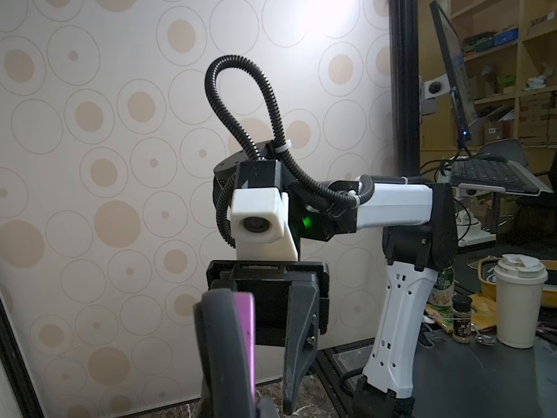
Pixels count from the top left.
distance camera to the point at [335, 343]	86.6 centimetres
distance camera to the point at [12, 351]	62.7 centimetres
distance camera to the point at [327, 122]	75.9 centimetres
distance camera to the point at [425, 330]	88.7 centimetres
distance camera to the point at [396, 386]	48.9 centimetres
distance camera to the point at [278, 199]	20.1 centimetres
